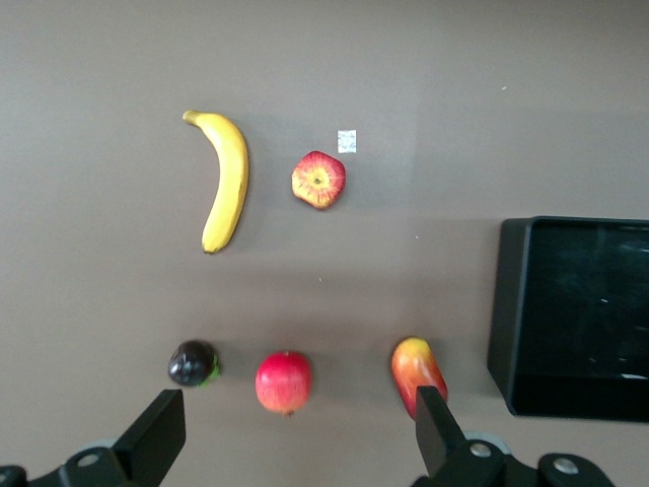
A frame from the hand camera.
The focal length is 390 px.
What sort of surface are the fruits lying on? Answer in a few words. A plain grey flat surface
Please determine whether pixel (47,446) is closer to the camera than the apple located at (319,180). No
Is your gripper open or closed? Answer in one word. Open
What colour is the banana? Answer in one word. Yellow
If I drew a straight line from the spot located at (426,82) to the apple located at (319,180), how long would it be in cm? 19.5
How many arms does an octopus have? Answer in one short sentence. An octopus has eight arms.
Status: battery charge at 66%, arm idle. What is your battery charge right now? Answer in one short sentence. My battery charge is at 66%.
